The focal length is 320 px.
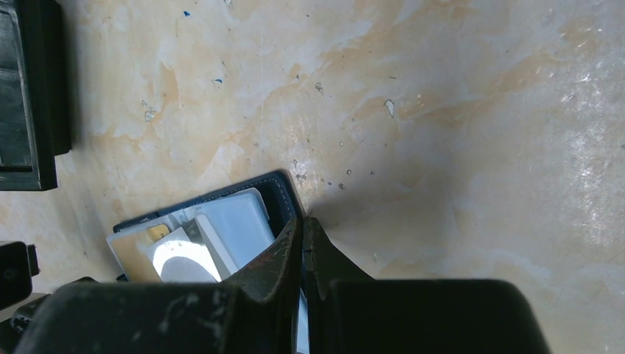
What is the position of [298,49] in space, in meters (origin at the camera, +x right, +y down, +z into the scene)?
(-0.006, -0.053, 0.129)

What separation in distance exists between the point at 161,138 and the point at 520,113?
0.575 ft

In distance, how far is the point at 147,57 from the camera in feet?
0.557

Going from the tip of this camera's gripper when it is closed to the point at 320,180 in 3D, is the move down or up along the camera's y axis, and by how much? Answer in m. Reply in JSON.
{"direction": "up", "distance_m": 0.020}

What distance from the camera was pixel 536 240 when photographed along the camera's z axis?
4.34 inches

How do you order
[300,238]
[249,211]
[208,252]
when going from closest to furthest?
[300,238]
[249,211]
[208,252]

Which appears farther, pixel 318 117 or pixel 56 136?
pixel 56 136

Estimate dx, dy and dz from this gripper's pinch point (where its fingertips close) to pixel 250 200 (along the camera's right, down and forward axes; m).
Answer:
(-0.027, -0.010, 0.011)

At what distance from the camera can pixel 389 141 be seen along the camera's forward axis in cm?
12.4

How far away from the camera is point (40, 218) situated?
0.967 feet

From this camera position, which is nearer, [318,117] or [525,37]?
[525,37]

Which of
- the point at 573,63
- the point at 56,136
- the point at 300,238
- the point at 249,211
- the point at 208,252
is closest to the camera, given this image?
the point at 573,63

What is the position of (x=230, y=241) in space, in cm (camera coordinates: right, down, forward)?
(-4.5, 3.4, 17.6)

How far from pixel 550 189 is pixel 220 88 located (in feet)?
0.460

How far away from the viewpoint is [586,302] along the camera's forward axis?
109 millimetres

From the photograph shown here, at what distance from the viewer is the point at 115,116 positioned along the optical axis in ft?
0.647

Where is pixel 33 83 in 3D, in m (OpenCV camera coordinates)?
(-0.159, -0.054, 0.179)

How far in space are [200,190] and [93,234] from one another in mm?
141

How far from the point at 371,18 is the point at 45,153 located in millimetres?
208

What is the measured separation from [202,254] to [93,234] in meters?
0.133

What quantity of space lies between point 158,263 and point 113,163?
7.4 centimetres

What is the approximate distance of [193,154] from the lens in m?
0.175

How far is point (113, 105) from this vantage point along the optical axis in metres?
0.194

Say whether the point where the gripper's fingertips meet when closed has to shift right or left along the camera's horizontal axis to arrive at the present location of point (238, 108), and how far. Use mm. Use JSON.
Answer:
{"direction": "left", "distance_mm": 31}

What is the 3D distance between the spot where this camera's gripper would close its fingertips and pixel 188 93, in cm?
8.9

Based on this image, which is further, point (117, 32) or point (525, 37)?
point (117, 32)

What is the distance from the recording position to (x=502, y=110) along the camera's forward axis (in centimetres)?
10.3
